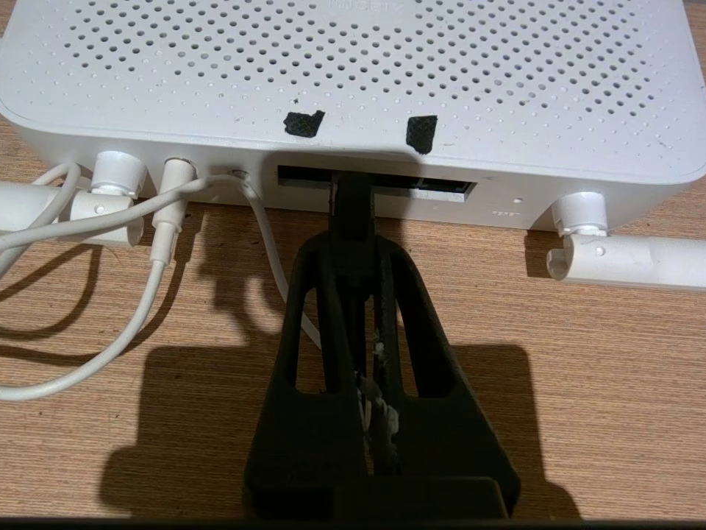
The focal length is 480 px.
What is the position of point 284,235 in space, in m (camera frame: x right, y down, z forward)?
(-0.022, -0.009, 0.148)

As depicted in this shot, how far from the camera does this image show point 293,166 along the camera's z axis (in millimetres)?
126

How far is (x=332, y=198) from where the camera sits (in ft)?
0.411

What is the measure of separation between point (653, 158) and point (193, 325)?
0.431 ft

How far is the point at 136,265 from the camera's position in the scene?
0.139 meters

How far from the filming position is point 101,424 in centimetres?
12.2

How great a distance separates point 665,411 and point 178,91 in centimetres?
16.2

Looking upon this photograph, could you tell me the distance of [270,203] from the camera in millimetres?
145

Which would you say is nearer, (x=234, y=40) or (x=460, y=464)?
(x=460, y=464)

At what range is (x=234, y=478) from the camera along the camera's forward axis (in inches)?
4.81

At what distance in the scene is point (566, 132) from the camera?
12.9cm

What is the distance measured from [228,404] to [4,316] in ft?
0.231

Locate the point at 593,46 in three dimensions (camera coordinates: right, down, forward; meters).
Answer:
(0.066, -0.060, 0.138)

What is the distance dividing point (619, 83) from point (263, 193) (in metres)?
0.102

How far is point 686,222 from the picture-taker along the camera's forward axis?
0.552ft

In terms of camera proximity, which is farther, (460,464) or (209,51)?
(209,51)
